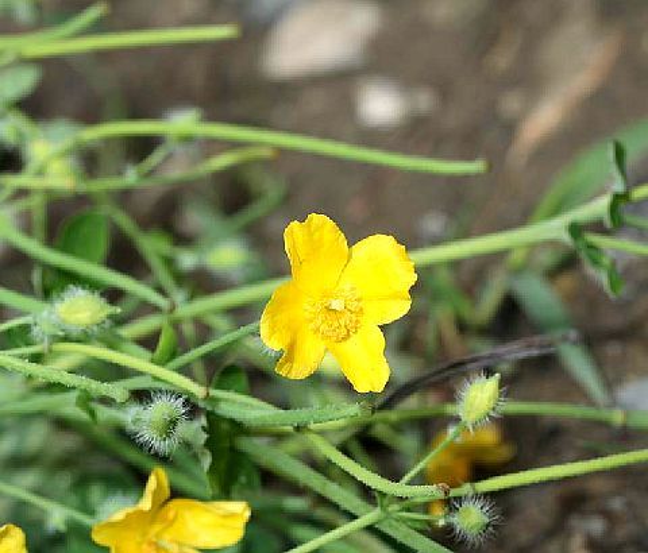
The camera sees the green leaf at pixel (x=558, y=321) at a depth of 16 inches.
Along the camera's viewing axis, the flower bud at pixel (x=73, y=314) is 12 inches out.
Subtracting the depth of the yellow petal at pixel (x=203, y=524) from that of the thin stalk at pixel (x=272, y=140) gives 2 inches.
The depth of pixel (x=299, y=242) is 11 inches.
The distance from the yellow flower at pixel (x=338, y=302) to the yellow petal at pixel (x=203, y=524) is 2 inches.
In terms of distance to the camera, between pixel (x=616, y=395) and the yellow flower at pixel (x=338, y=302) the larger belongs to pixel (x=616, y=395).
As the crow flies, the green leaf at pixel (x=558, y=321) to the flower bud at pixel (x=73, y=314) is 6 inches.
The distance between the lens and pixel (x=571, y=444) is 15 inches.
